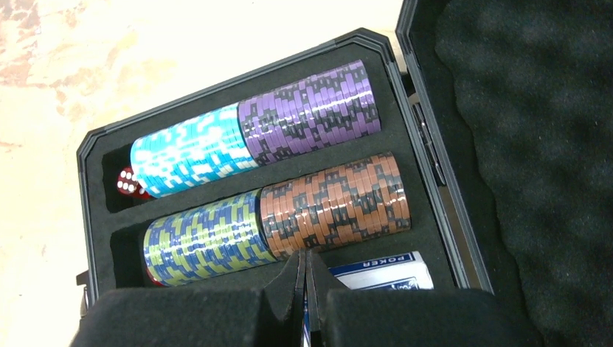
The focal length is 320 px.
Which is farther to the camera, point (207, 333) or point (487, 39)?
point (487, 39)

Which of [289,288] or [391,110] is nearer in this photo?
[289,288]

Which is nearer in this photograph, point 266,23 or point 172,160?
point 172,160

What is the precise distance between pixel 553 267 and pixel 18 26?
469mm

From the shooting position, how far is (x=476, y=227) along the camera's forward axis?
14.3cm

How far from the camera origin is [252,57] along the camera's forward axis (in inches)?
9.78

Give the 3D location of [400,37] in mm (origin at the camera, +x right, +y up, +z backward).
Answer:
(48, 70, -164)

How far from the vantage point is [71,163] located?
11.02 inches

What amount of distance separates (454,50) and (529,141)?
57 mm

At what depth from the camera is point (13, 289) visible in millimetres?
276

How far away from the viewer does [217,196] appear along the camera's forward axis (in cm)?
18.0

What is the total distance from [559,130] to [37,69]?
40.8cm

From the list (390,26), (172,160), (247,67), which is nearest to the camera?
(172,160)

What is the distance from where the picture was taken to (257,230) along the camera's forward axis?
15.3 centimetres

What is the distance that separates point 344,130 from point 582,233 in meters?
0.107

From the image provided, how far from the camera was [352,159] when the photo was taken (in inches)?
6.50

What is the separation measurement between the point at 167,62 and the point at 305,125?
173mm

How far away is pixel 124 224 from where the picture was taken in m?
0.195

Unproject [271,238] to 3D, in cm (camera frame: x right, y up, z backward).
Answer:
(-1.6, -3.1, -15.3)

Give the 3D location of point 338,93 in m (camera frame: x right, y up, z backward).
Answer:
(0.015, 0.038, -0.155)

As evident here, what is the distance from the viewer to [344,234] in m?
0.150

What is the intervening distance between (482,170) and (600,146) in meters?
0.043

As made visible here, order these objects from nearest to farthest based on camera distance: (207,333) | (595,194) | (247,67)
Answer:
(207,333), (595,194), (247,67)
